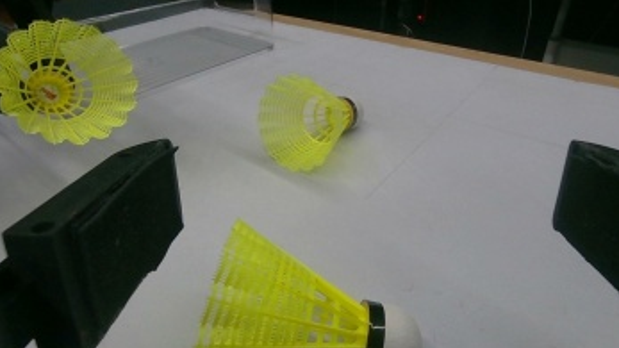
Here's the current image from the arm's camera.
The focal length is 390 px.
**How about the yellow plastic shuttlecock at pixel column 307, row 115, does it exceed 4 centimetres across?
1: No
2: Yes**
2

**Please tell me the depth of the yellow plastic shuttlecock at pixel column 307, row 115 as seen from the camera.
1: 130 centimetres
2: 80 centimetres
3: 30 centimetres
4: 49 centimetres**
3

